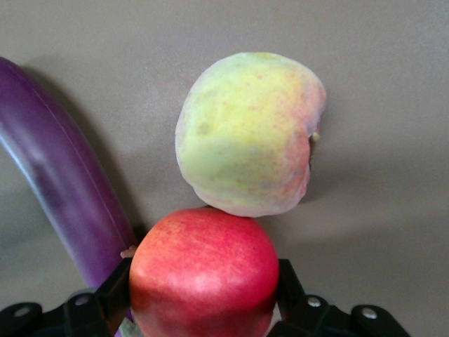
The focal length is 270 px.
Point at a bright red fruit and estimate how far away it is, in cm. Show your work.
Pixel: (205, 273)
Endpoints: (130, 272), (278, 272)
Size in pixels = 278 − 130 = 148 px
Real size ≈ 6.8 cm
Distance = focal length × real size / size in pixels = 270 × 6.8 / 148 = 12.4 cm
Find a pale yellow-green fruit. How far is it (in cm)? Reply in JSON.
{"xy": [253, 108], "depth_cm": 9.8}
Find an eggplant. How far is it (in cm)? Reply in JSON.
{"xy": [52, 152], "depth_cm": 15.0}
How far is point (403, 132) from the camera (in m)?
0.161
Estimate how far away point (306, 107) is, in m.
0.103
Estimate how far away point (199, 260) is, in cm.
11.6
